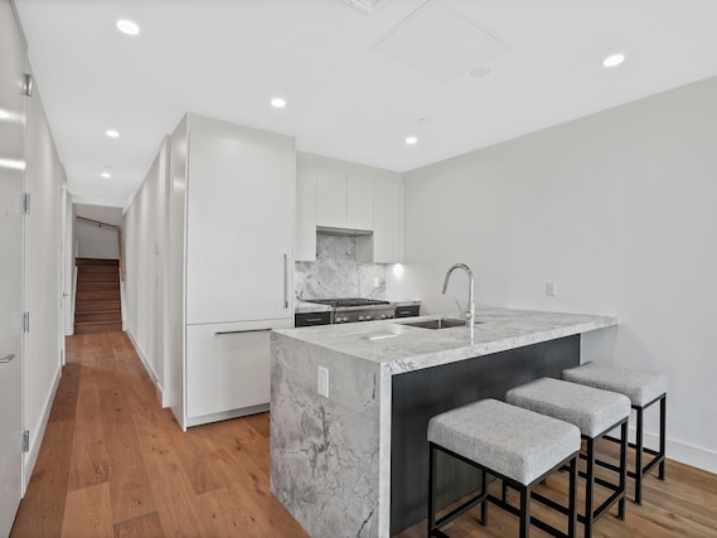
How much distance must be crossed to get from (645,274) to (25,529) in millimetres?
3902

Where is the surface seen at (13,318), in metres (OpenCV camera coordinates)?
(-1.70, 0.24, 1.81)

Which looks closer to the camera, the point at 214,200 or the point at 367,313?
the point at 214,200

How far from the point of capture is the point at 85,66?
7.28 feet

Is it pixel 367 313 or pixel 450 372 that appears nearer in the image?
pixel 450 372

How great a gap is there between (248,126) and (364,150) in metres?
1.20

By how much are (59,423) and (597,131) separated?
15.7 ft

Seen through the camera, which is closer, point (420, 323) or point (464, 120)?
point (420, 323)

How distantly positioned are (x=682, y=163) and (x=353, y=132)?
2.35 meters

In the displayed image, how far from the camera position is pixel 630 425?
2818mm

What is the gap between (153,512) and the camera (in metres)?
1.94

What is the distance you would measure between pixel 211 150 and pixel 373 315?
2209mm

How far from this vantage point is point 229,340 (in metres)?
3.11

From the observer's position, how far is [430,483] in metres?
1.55

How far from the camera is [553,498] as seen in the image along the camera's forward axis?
2.14 m

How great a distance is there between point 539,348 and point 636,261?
979 millimetres

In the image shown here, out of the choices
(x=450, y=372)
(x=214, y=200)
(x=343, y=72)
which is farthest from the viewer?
(x=214, y=200)

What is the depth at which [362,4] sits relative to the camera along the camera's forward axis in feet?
5.63

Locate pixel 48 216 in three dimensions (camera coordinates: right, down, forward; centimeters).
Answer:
(-263, -45, 315)

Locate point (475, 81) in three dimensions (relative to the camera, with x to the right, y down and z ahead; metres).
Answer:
(0.74, -1.19, 2.47)

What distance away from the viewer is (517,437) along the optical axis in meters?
1.39

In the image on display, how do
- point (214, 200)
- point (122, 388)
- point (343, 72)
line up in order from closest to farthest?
point (343, 72) → point (214, 200) → point (122, 388)

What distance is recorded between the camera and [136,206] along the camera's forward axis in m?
5.90
